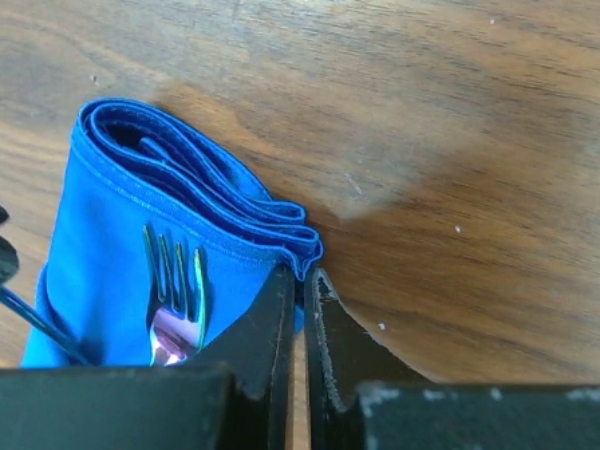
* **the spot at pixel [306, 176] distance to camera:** 6 inches
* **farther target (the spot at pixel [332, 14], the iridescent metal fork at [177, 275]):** The iridescent metal fork at [177, 275]
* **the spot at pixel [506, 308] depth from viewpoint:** 5 inches
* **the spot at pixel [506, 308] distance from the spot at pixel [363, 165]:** 2 inches
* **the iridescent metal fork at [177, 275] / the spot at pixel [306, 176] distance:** 2 inches
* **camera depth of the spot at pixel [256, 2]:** 5 inches
